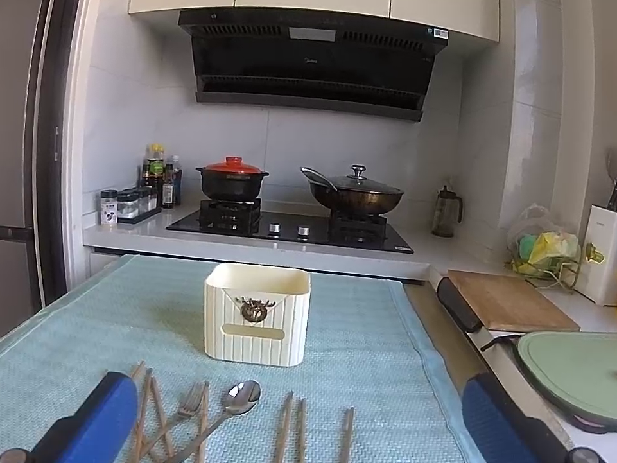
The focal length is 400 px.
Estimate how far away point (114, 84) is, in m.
1.105
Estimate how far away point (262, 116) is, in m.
1.496
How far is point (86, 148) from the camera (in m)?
1.014
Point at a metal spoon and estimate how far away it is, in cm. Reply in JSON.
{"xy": [241, 397], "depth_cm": 49.0}
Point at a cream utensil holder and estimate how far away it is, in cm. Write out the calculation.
Location: (256, 307)
Edges: (204, 309), (307, 319)
Apparent size = √((307 − 204)² + (319 − 309)²) = 103 px
Real size ≈ 15.4 cm
Distance from the camera = focal length × real size / apparent size = 400 × 15.4 / 103 = 59.8 cm
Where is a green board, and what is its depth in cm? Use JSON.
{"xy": [580, 368], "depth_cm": 47.3}
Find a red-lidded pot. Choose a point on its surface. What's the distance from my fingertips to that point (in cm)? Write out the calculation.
Where the fingertips would meet: at (301, 366), depth ≈ 12.9 cm
Red-lidded pot: at (231, 180), depth ≈ 123.9 cm
Ahead = object depth − fingertip depth = 123.9 − 12.9 = 111.0 cm
Right of the fingertips ≈ -21.4 cm
Down from the fingertips ≈ -28.4 cm
Straight-line distance = √(ahead² + right² + down²) = √(111.0² + (-21.4)² + (-28.4)²) = 116.6 cm
